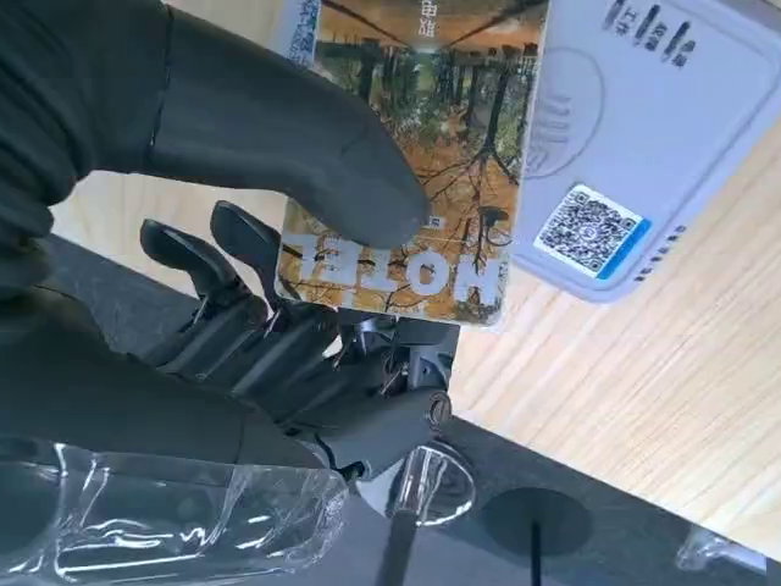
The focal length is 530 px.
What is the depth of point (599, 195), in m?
0.145
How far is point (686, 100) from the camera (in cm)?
12.8
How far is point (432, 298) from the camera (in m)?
0.131
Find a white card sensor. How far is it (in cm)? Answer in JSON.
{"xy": [649, 147], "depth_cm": 13.5}
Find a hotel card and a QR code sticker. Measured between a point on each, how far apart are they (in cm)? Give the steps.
Hotel card: pixel (431, 147), depth ~ 12.6 cm
QR code sticker: pixel (587, 231), depth ~ 15.2 cm
Gap across the image ~ 4.9 cm
Depth gap = 15.2 - 12.6 = 2.6 cm
Distance = sqrt(gap across the image**2 + depth gap**2) = sqrt(4.9**2 + 2.6**2) = 5.5 cm
